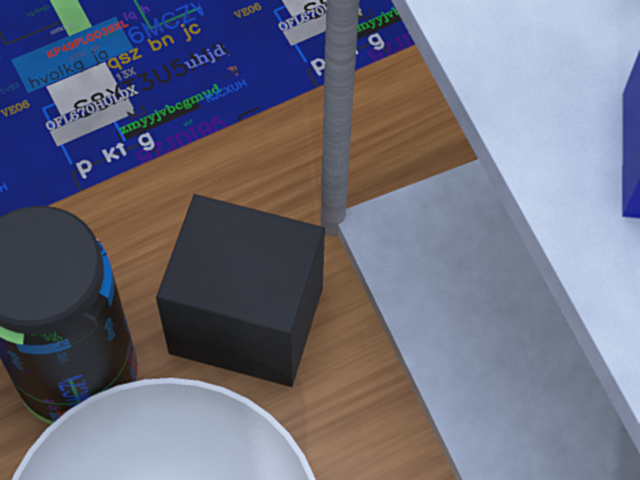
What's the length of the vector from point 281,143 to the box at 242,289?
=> approx. 162 millimetres
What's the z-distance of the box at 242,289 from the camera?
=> approx. 749 millimetres
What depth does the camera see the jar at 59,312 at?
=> approx. 668 millimetres
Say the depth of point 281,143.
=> approx. 885 millimetres
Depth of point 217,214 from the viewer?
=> approx. 769 millimetres
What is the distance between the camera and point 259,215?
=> approx. 769 millimetres
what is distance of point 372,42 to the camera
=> approx. 1652 millimetres
